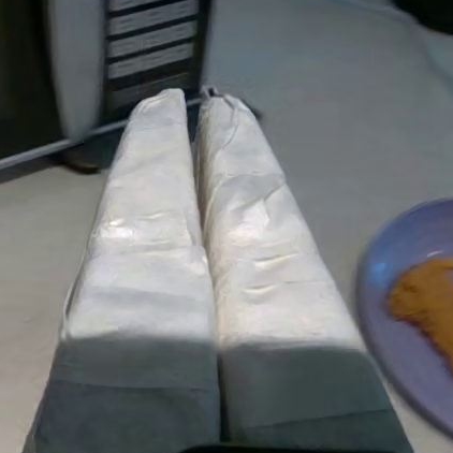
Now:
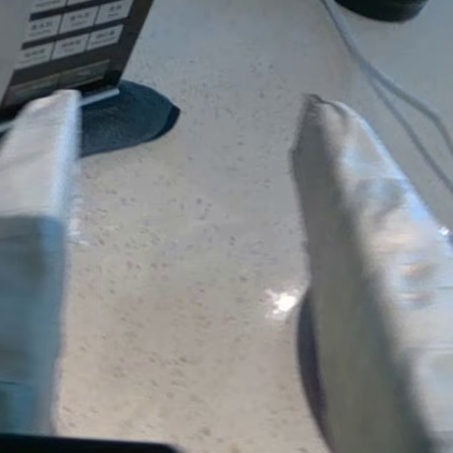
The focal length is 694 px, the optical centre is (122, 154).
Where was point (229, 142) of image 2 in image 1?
[306, 140]
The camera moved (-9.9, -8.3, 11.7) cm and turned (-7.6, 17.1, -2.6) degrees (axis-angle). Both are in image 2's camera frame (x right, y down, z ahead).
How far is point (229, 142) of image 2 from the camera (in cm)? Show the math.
In image 1: (306, 140)
Lens distortion: small
Corrected for the turn = (306, 140) rotated by (7.6, -17.1, 2.6) degrees = (98, 52)
Disparity in x = 98 - 229 = -131 px
Pixels from centre = 98 - 122 = -24 px
Depth = (focal length · move right - pixels from centre · move ahead) / disparity = (694 · (-9.9) - (-24) · 11.7) / (-131) = (-6870.6 - (-280.8)) / (-131) = -6589.8 / (-131) = 50.3 cm
